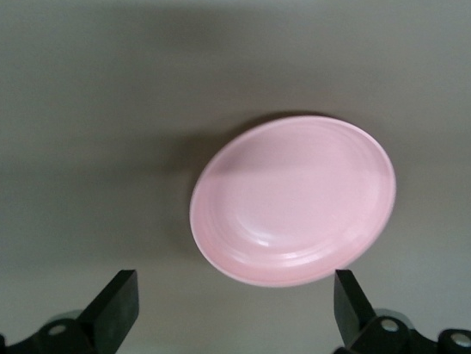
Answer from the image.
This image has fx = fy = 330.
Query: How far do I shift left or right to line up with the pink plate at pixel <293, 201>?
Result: 1.8 in right
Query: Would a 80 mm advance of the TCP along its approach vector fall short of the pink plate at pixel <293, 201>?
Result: Yep
